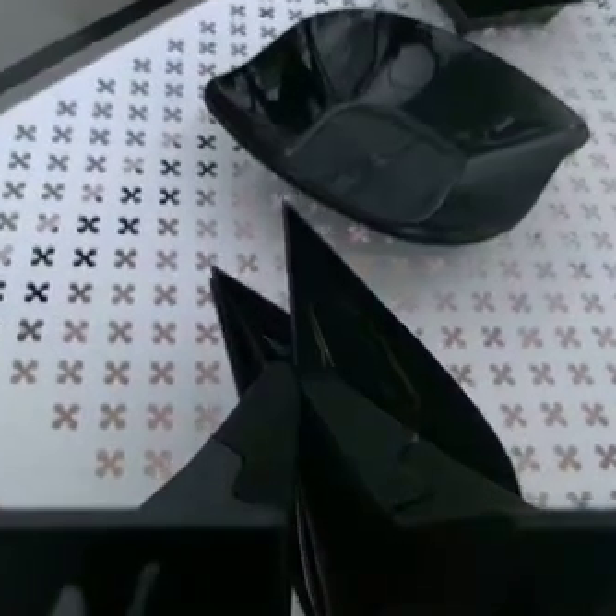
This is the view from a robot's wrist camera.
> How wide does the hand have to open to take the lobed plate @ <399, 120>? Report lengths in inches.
3.5
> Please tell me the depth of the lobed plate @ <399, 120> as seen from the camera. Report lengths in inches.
6.5
